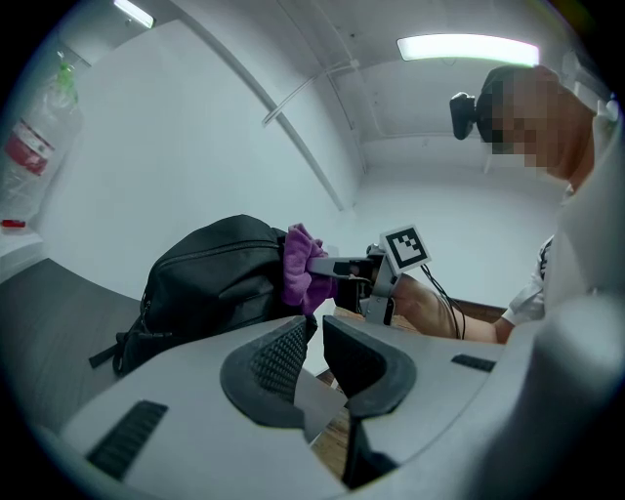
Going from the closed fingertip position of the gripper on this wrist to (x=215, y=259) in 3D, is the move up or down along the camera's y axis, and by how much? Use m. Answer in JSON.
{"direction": "up", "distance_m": 0.037}

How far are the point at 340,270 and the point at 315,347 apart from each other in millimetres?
974

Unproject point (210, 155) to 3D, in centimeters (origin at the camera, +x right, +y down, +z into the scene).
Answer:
(-53.3, -47.5, 61.3)

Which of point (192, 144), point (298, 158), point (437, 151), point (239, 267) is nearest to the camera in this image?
point (239, 267)

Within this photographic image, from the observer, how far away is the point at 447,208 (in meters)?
1.27

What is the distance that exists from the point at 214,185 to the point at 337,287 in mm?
806

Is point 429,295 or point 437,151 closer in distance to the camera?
point 429,295

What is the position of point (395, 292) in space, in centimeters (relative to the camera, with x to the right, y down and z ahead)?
(12.7, 7.1, 20.6)

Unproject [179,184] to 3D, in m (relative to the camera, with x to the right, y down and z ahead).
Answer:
(-0.629, -0.295, 0.529)

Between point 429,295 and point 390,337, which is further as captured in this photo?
point 429,295

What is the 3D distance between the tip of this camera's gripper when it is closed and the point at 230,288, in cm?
10.8

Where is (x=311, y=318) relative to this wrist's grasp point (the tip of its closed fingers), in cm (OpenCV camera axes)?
(-1.1, 9.8, 18.1)

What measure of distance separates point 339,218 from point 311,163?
2.522ft

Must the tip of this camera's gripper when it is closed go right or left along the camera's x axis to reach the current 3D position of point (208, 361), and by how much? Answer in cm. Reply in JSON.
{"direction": "left", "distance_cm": 5.4}

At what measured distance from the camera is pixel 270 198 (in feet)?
3.21

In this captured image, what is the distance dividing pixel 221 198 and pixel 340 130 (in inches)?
59.28

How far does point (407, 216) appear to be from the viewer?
4.910ft

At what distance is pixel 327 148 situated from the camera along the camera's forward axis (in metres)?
1.30

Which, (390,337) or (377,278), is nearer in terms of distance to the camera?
(390,337)

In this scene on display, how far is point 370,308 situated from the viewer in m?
0.21

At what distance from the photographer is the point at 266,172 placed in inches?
35.83

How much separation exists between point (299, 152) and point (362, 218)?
3.579 feet

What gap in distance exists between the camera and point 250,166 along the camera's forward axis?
0.81m

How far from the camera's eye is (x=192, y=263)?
15.4 centimetres

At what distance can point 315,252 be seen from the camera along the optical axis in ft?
0.84

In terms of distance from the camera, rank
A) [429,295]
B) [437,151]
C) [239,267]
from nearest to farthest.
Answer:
[239,267] < [429,295] < [437,151]
